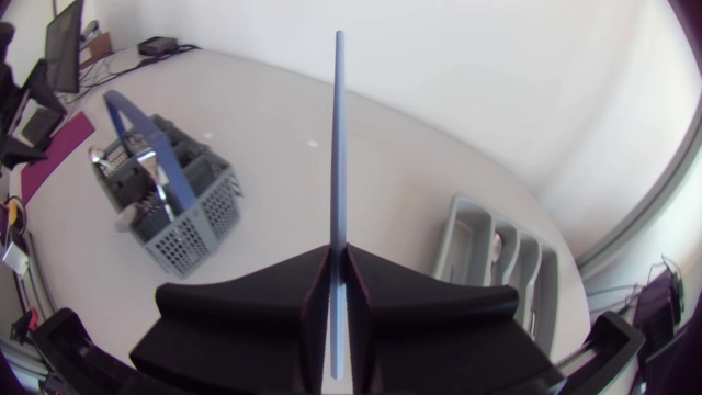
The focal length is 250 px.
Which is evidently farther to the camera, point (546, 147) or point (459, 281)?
point (546, 147)

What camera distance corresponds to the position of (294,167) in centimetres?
46.4

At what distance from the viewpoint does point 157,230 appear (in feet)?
0.76

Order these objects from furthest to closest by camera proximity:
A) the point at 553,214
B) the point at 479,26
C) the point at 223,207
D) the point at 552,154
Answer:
the point at 553,214
the point at 552,154
the point at 479,26
the point at 223,207

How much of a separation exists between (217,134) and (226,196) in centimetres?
25.3

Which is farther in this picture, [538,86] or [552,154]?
[552,154]

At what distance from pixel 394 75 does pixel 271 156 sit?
0.40m

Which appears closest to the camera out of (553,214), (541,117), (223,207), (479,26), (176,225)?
(176,225)

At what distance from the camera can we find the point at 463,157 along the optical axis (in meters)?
0.59

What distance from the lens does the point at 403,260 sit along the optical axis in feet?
1.22

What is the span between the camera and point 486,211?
1.281 ft

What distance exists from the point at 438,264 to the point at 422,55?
500 millimetres

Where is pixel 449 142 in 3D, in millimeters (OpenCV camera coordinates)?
(289, -115, 618)

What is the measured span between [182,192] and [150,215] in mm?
55

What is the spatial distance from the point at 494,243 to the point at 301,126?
0.47 meters

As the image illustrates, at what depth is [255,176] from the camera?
434mm

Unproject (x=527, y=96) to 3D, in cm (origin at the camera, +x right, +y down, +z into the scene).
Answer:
(46.7, -22.3, 46.9)

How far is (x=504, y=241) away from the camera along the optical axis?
39.4 centimetres

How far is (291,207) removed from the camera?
404mm

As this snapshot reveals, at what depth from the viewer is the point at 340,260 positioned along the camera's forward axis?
0.10 m

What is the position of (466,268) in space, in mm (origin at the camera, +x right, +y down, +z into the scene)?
(216, 144, 374)

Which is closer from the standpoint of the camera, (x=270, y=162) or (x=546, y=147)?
(x=270, y=162)

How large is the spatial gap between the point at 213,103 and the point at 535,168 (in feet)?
3.00
